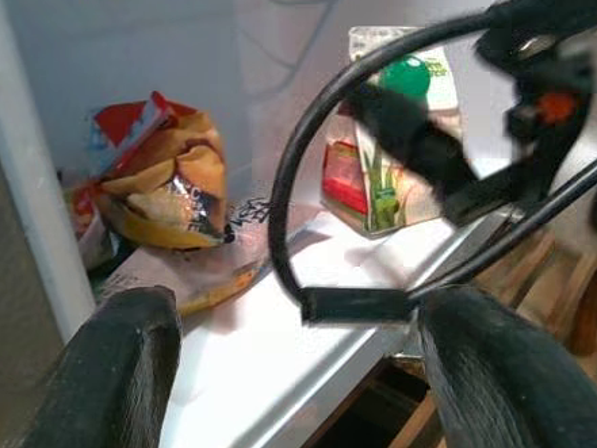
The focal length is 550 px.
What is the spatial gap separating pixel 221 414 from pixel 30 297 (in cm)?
12.4

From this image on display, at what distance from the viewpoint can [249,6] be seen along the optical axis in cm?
46.1

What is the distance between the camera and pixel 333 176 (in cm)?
37.0

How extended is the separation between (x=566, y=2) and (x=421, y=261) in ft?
0.675

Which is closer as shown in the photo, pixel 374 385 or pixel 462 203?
pixel 462 203

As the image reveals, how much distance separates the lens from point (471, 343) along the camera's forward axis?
0.269 ft

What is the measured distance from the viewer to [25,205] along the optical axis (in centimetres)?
11.7

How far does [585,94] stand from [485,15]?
0.034 meters

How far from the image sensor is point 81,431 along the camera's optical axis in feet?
0.190

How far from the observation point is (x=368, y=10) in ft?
1.463

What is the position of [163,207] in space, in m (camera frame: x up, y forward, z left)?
(0.007, 0.239, 0.059)

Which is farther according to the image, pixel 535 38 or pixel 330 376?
pixel 330 376

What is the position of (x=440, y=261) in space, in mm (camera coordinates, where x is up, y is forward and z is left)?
(-23, 337, -84)

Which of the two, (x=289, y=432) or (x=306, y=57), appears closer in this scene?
(x=289, y=432)

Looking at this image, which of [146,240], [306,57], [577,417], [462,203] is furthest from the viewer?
[306,57]

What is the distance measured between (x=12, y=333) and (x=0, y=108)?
0.050m

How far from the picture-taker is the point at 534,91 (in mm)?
165

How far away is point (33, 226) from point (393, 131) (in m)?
0.126

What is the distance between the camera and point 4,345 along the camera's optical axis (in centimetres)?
11.9

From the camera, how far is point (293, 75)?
49.9cm

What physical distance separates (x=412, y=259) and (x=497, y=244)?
0.168m

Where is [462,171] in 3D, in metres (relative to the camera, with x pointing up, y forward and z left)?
(0.018, 0.196, -0.056)

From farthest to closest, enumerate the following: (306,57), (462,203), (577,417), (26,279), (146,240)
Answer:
(306,57), (146,240), (462,203), (26,279), (577,417)
